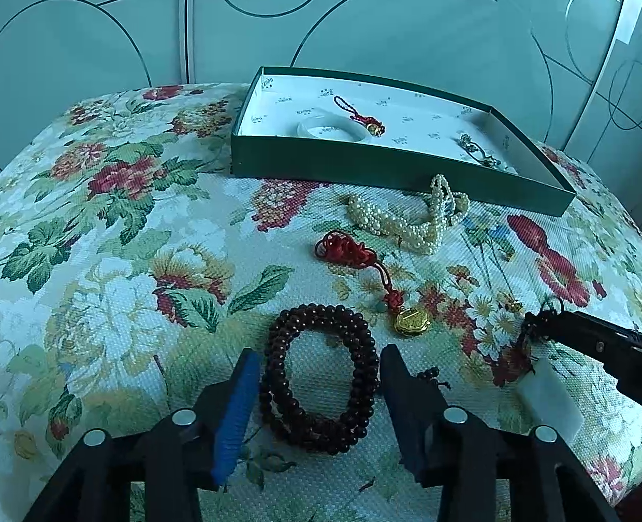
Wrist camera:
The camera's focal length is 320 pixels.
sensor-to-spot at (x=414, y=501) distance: 10.1 cm
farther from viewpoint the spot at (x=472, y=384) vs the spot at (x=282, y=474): the spot at (x=472, y=384)
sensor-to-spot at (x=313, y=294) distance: 16.7 cm
